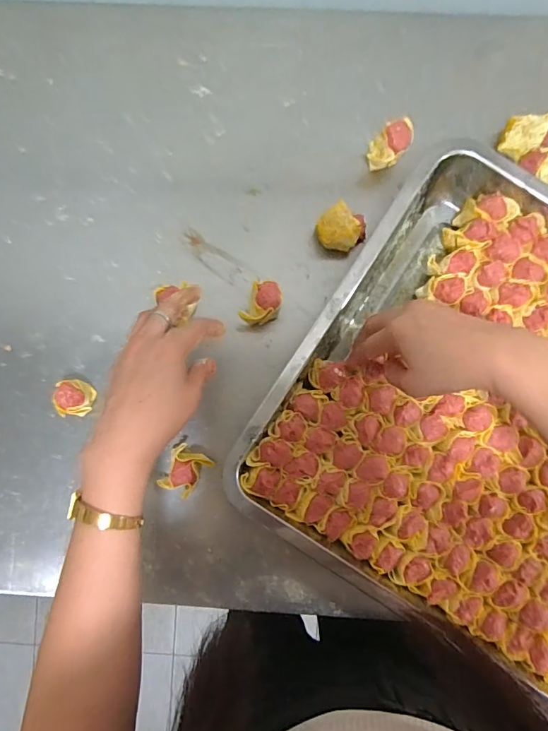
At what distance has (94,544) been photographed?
27.5 centimetres

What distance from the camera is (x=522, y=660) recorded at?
0.401 metres

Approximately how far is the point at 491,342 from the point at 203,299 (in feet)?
0.861

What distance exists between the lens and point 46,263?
0.463 m

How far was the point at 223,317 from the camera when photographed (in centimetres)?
46.3

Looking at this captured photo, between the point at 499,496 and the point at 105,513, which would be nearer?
the point at 105,513

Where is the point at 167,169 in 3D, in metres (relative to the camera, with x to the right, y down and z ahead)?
(-0.109, -0.187, 0.479)

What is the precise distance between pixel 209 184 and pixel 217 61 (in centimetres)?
12.4

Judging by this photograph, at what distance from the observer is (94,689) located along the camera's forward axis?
9.51 inches

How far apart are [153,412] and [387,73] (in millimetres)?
421

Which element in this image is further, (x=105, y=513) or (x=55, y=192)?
(x=55, y=192)

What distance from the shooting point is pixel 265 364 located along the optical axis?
0.459 m

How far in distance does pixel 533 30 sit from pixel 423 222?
0.215 metres

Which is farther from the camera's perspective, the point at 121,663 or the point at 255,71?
the point at 255,71

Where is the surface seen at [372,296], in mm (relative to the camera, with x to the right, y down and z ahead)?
(95, -62, 479)

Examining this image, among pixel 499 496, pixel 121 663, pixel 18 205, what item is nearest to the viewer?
pixel 121 663

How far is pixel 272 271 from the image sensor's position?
47.5 centimetres

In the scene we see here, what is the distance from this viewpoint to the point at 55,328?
0.455 metres

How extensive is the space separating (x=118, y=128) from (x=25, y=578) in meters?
0.465

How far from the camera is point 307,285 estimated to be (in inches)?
18.83

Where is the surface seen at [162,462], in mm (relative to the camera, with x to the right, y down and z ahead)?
(-113, 101, 435)

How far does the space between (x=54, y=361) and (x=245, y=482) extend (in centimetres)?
23.0

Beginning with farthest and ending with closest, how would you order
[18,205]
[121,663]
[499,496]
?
[18,205] > [499,496] > [121,663]
